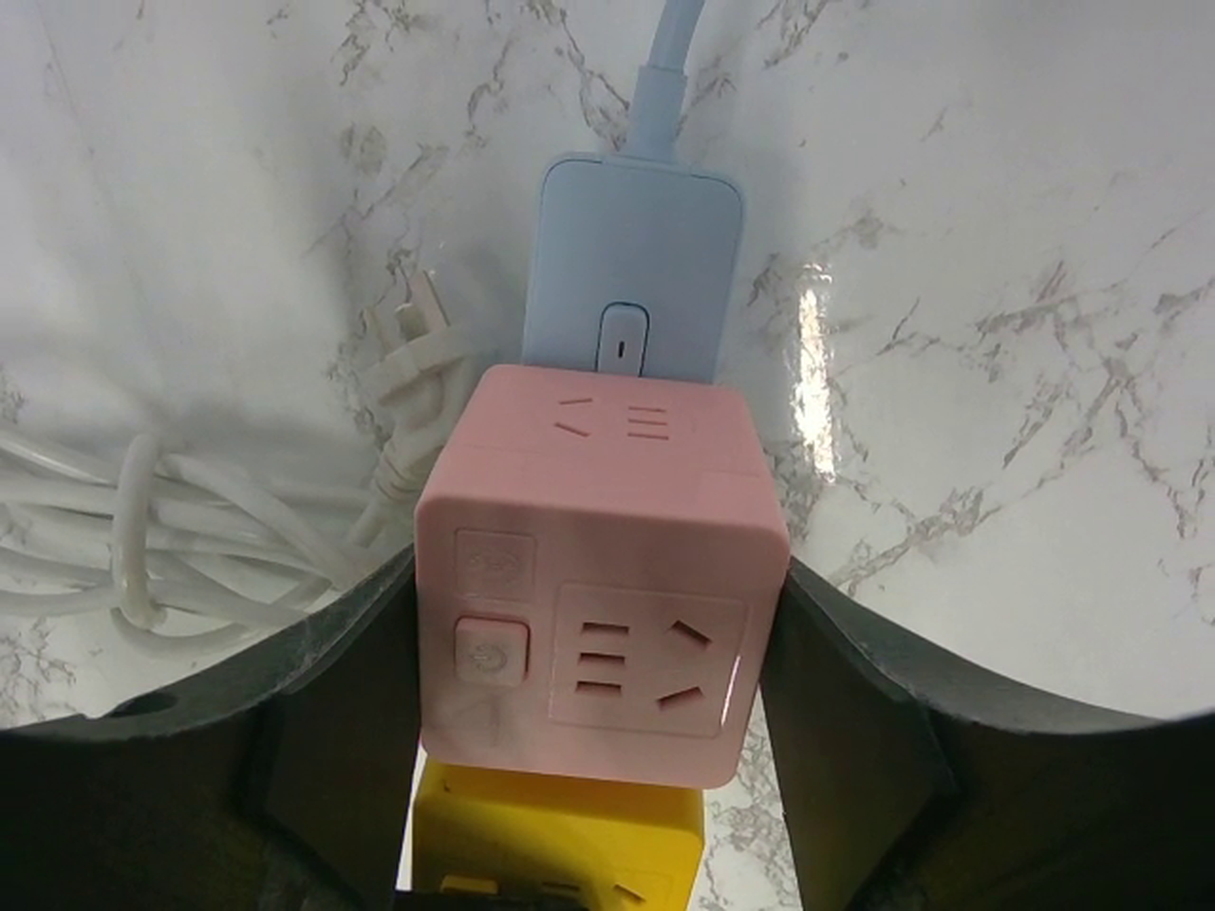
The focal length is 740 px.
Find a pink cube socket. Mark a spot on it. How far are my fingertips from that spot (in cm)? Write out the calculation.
Where the fingertips would meet: at (594, 561), depth ≈ 14.9 cm
Pink cube socket: at (604, 536), depth ≈ 11.4 cm
Ahead = object depth − fingertip depth = 11.4 − 14.9 = -3.5 cm
Right of the fingertips ≈ 0.2 cm
Down from the fingertips ≈ -0.9 cm
Total distance = √(ahead² + right² + down²) = √((-3.5)² + 0.2² + (-0.9)²) = 3.6 cm
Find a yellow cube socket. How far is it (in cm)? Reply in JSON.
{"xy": [614, 845], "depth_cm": 14.6}
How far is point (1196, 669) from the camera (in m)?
0.215
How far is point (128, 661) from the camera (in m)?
0.264
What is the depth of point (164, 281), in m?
0.217
